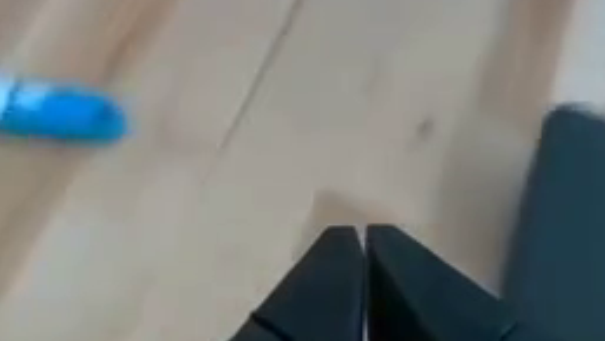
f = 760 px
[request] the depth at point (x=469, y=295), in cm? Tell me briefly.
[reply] 8.2 centimeters.
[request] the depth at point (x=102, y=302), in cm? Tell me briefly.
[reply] 26.9 centimeters.
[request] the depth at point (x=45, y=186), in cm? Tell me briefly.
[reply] 27.5 centimeters.
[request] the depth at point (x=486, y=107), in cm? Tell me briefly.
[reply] 35.6 centimeters.
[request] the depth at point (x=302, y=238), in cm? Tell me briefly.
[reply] 30.3 centimeters.
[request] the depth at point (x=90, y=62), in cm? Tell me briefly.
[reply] 29.5 centimeters.
